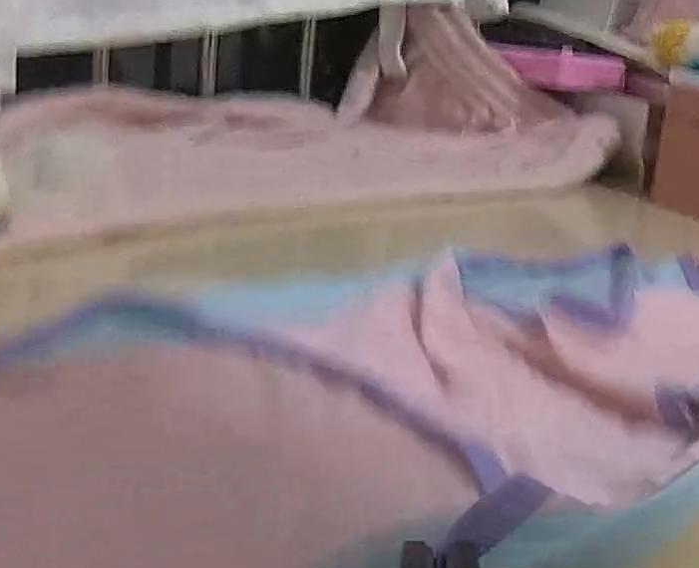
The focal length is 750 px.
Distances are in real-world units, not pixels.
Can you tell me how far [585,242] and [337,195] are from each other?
0.676 ft

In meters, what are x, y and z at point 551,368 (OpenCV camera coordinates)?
(0.092, 0.038, 0.326)

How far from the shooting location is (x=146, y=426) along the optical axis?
0.282m

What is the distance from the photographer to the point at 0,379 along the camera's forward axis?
310 millimetres

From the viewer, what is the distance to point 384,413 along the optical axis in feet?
0.951

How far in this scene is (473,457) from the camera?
0.838 ft

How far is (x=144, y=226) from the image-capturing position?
517 millimetres

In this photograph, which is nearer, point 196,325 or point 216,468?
point 216,468

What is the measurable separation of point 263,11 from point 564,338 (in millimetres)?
581

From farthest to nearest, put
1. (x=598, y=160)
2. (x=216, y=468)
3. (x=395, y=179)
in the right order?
(x=598, y=160), (x=395, y=179), (x=216, y=468)

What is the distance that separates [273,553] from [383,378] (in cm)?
11.8

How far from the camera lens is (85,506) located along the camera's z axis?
230 millimetres

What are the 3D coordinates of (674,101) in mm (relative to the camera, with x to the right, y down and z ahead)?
(328, -198, 695)

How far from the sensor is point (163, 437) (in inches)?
10.79

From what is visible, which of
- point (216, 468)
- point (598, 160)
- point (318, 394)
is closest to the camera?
point (216, 468)

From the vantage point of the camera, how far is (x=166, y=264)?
0.463 meters

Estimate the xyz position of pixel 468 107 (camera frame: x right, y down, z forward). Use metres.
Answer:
(0.140, -0.217, 0.874)

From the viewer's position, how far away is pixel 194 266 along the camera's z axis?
18.21 inches

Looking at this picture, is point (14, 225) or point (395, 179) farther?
point (395, 179)

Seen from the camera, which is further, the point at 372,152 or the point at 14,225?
the point at 372,152

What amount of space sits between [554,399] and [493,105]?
62.1cm

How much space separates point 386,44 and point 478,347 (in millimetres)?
633
